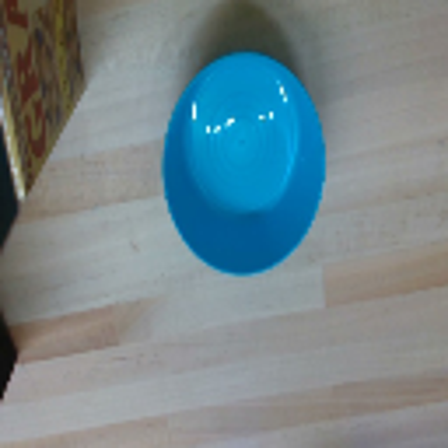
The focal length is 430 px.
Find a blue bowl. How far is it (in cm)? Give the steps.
Position in the image: (246, 159)
Endpoints: (166, 164), (323, 164)
Size in pixels = 323 - 166 = 157 px
Physical size ≈ 11.7 cm
Depth = focal length · physical size / size in pixels = 430 · 11.7 / 157 = 32.0 cm
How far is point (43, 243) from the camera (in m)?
0.374
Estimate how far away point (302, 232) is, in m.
0.322
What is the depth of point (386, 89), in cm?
32.6
